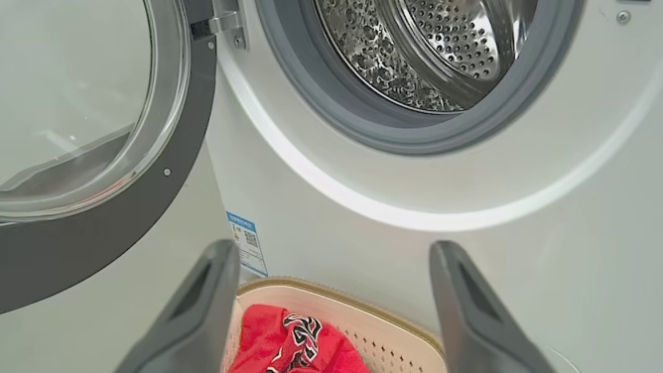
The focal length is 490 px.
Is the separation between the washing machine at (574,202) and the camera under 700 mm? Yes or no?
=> yes
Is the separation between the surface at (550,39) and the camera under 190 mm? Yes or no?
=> no
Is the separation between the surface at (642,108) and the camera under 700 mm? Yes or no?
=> yes
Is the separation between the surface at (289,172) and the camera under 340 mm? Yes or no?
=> no
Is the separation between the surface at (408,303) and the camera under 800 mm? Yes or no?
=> yes
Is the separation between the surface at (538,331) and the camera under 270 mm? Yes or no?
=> no
